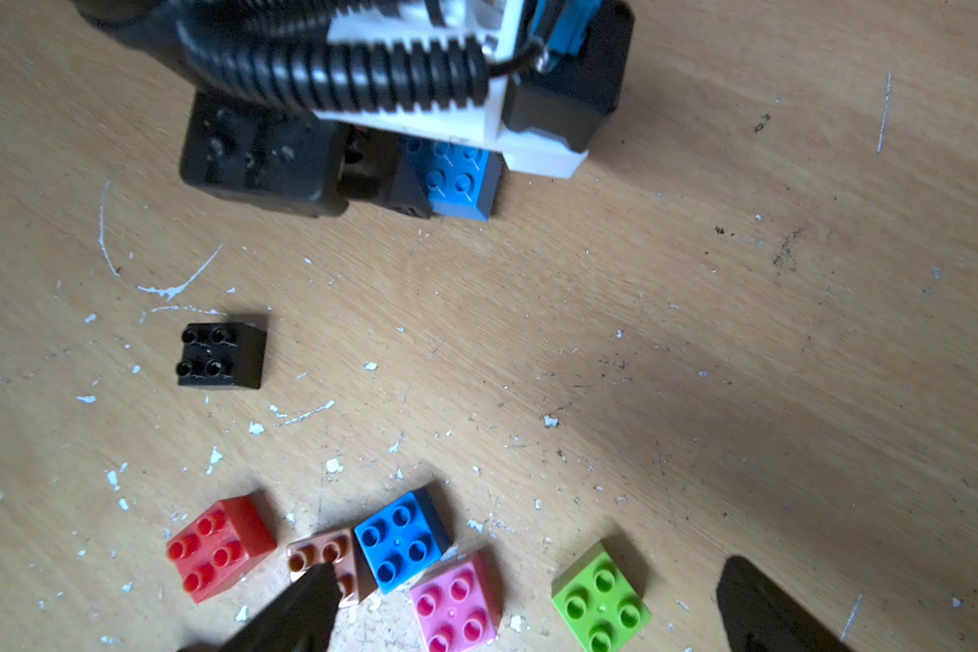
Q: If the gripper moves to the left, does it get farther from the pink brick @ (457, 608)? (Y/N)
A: N
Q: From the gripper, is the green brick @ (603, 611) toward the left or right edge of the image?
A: Right
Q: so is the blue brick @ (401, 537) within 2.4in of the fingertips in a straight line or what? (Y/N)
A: N
